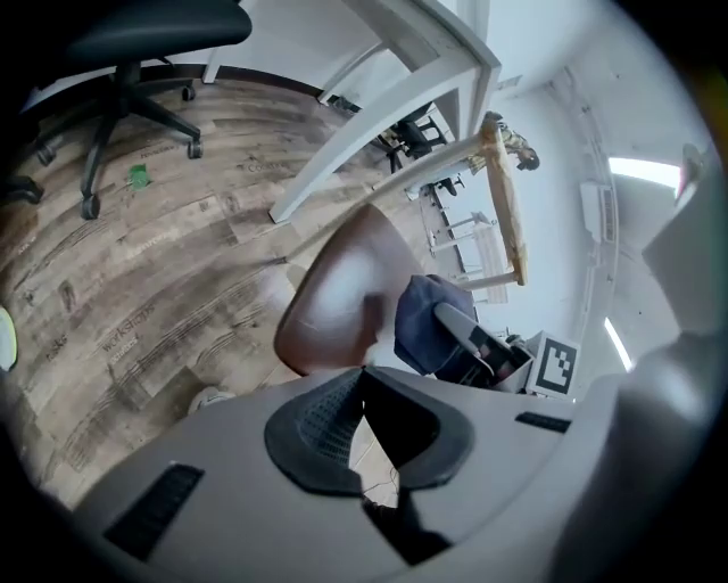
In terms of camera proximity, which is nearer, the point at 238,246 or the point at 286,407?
the point at 286,407

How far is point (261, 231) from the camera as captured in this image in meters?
0.552

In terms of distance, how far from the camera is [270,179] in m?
0.603

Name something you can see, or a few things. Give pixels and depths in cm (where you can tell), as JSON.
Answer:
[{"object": "seat", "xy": [340, 297], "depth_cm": 21.3}, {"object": "cloth", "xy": [423, 323], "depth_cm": 21.6}, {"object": "black office chair", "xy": [124, 44]}]

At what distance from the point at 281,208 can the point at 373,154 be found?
1412mm

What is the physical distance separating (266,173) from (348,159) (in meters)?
0.717

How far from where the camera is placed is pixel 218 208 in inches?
17.51

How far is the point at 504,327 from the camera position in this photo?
3538mm

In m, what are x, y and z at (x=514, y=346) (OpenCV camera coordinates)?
(0.171, 0.068, 0.148)

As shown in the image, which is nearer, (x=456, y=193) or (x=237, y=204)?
(x=237, y=204)

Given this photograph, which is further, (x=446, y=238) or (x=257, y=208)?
(x=446, y=238)

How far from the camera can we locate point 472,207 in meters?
2.811

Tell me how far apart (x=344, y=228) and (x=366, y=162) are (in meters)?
1.397

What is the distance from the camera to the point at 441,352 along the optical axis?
0.666ft

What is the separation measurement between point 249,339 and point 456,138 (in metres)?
1.307

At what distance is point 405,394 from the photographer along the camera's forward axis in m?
0.071

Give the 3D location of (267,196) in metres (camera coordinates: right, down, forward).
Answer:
(-0.369, -0.356, 0.588)

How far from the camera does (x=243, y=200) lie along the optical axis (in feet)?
1.684
